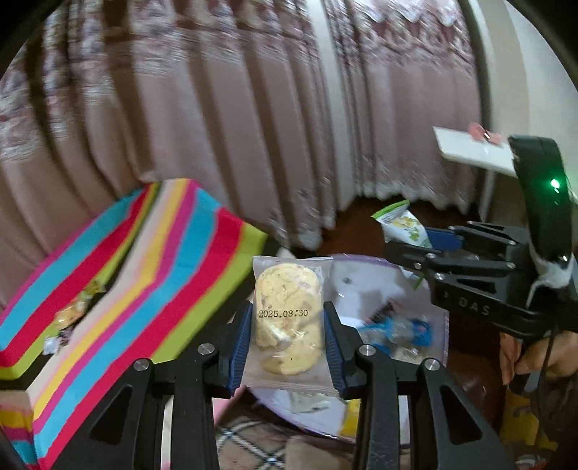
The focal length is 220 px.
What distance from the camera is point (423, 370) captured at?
0.201 ft

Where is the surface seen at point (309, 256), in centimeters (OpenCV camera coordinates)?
(14.1, 4.7, 132.2)

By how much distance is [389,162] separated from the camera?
139.7cm

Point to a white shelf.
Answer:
[473,152]

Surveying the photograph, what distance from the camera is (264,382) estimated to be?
0.106m

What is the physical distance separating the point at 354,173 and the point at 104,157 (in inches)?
63.17

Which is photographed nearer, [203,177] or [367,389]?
[367,389]

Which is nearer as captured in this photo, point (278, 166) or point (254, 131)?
point (254, 131)

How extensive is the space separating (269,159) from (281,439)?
944mm

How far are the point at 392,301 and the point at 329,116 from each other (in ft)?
3.738

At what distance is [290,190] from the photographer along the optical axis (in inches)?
40.68

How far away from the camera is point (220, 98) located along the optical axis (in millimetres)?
596

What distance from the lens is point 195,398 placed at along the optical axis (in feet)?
0.174

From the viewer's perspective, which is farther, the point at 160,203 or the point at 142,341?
the point at 160,203

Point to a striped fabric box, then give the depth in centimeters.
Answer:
(152, 275), 45.4 centimeters

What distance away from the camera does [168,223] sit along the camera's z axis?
461 mm

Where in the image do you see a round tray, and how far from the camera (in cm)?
(361, 289), 47.5 cm

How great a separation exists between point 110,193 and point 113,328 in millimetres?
408

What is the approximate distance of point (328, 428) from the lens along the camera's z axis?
274 millimetres

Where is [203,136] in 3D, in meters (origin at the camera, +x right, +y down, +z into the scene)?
(-0.258, -0.351, 0.600)
